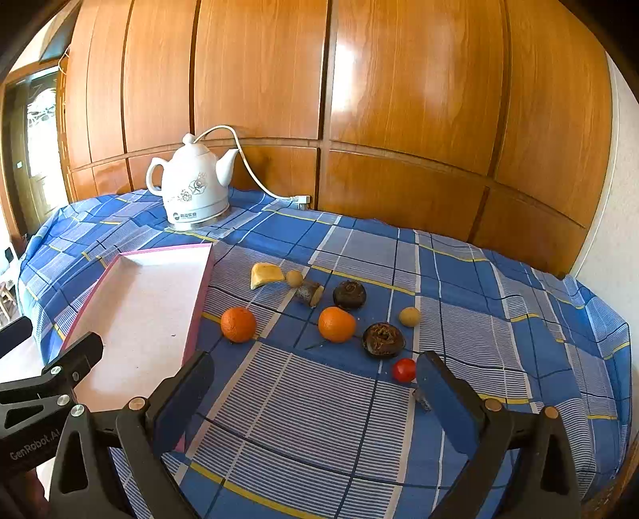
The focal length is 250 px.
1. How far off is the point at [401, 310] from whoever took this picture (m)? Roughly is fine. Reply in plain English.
From where the picture was taken, the point at [401, 310] is about 0.32 metres away.
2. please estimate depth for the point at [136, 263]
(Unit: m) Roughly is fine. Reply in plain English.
Relative to the camera, the point at [136, 263] sits at a depth of 0.34 metres.
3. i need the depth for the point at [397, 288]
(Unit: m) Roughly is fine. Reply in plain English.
The photo places the point at [397, 288] at a depth of 0.35 metres.
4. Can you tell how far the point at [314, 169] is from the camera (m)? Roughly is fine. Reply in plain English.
The point at [314, 169] appears at a camera distance of 0.53 metres.
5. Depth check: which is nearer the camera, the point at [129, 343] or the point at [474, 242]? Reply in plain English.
In the depth comparison of the point at [129, 343] and the point at [474, 242], the closer one is the point at [129, 343].
